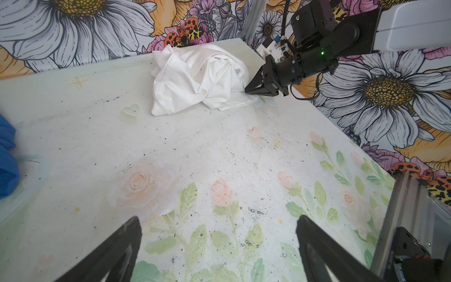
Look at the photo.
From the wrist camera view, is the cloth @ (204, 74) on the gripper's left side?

Yes

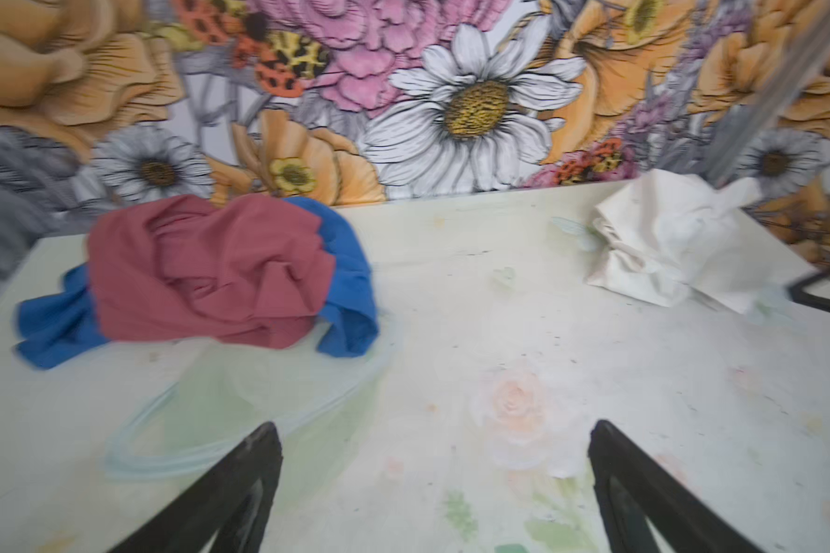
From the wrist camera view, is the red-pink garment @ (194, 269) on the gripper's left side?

Yes

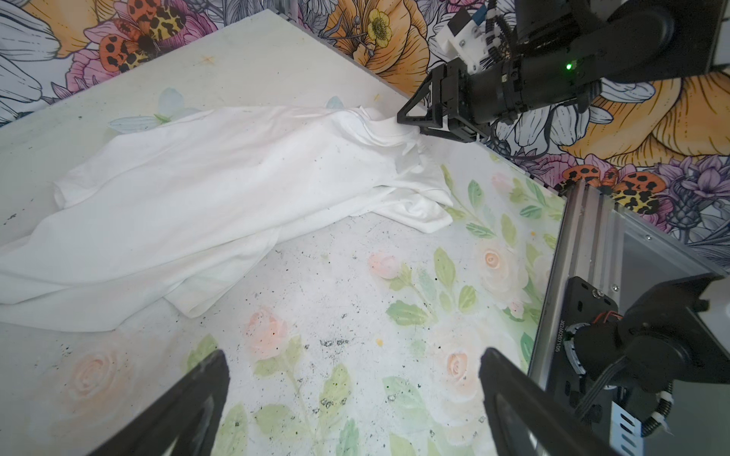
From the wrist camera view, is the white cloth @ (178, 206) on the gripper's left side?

Yes

